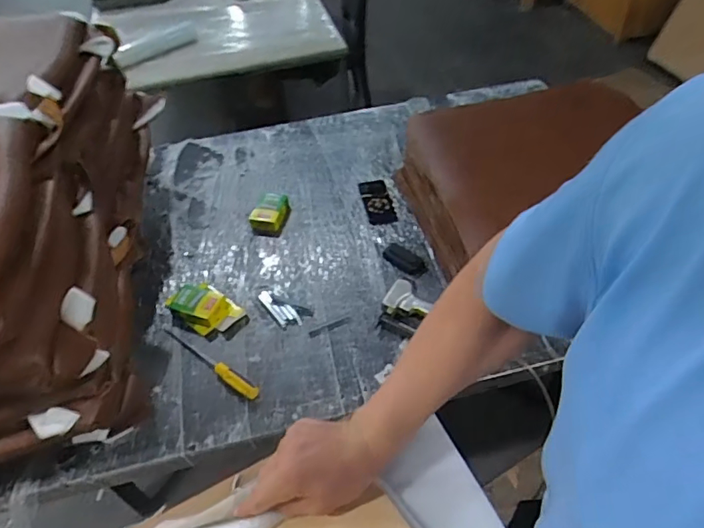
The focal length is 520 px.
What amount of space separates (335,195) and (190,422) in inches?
28.05

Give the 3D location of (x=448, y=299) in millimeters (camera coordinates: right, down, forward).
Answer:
(91, 34, 487)

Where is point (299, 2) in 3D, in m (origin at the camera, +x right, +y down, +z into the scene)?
(-0.260, -1.306, 2.573)

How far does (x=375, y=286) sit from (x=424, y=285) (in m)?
0.12

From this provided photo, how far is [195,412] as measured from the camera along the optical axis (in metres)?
1.04

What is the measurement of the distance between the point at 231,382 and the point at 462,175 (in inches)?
29.69

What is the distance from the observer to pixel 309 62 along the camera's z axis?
2325 millimetres

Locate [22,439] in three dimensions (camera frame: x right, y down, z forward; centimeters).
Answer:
(-54.4, 29.0, 85.3)

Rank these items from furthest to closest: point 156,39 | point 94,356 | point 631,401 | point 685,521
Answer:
point 156,39 > point 94,356 > point 631,401 > point 685,521

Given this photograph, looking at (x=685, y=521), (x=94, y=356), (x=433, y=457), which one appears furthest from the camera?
(x=94, y=356)

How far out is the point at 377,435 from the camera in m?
0.49

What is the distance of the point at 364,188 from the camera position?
145.8cm

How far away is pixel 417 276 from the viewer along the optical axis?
1.23m

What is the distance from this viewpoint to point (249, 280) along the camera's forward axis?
126.7 centimetres

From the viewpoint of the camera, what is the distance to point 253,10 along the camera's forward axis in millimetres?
2531

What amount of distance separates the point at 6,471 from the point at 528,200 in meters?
1.29

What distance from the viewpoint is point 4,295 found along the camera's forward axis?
711mm

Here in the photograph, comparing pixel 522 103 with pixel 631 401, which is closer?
pixel 631 401

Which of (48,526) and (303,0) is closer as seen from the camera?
(48,526)

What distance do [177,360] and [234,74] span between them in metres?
1.57

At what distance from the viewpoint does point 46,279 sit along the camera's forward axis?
0.82 m

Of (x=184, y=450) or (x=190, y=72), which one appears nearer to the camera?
(x=184, y=450)

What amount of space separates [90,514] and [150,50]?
5.776 ft
